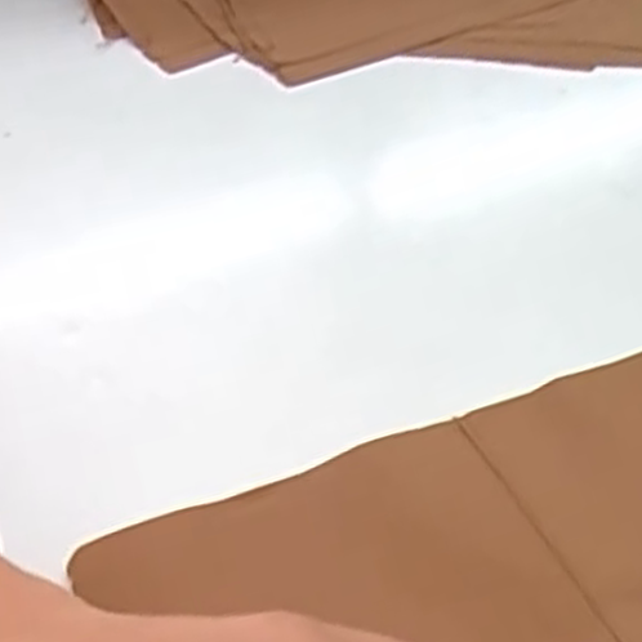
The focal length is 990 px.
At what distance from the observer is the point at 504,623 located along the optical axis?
0.271m

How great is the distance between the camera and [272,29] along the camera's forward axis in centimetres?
47.3

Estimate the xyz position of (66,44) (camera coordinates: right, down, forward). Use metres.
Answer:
(-0.119, -0.128, 0.461)

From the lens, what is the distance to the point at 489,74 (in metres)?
0.472

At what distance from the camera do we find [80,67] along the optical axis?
0.446m

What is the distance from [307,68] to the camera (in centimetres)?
46.2

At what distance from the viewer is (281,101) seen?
1.482 feet

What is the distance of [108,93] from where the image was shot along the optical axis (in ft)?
1.433

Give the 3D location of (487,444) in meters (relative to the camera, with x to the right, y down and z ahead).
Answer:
(0.055, 0.041, 0.326)

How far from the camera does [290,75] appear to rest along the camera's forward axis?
1.496 feet

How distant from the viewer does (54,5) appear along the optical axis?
485 millimetres

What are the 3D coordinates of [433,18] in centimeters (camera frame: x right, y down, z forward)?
(5.4, -14.6, 49.0)
